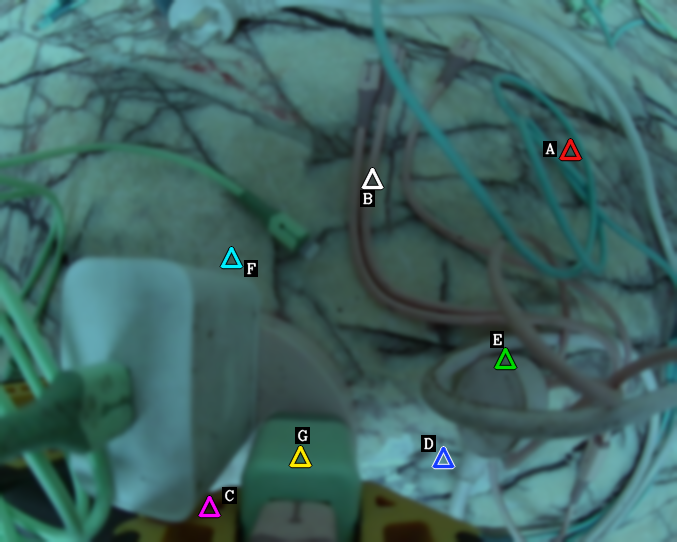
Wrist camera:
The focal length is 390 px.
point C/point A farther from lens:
Point A
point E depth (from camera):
12.2 cm
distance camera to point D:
14.1 cm
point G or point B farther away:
Point B
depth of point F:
14.9 cm
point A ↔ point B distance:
9.8 cm
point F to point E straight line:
11.0 cm
